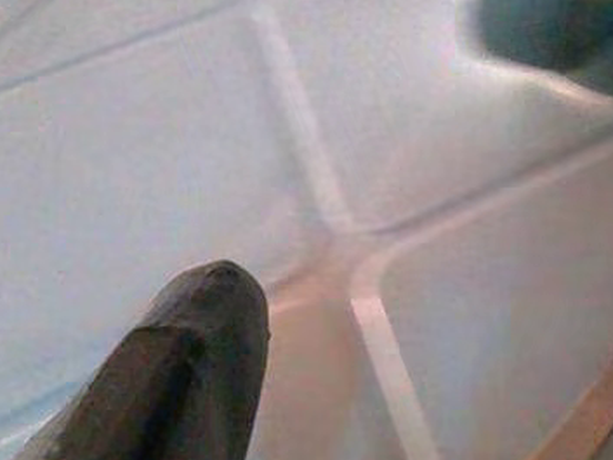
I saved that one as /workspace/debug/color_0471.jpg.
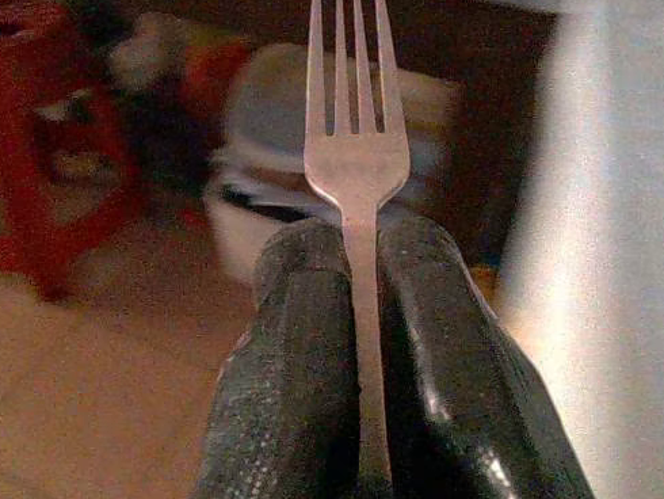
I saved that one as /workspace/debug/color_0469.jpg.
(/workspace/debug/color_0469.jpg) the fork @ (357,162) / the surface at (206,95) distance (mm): 950
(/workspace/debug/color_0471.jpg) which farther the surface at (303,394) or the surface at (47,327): surface at (47,327)
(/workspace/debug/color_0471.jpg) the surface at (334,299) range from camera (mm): 123
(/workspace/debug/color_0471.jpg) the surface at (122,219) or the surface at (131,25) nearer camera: surface at (122,219)
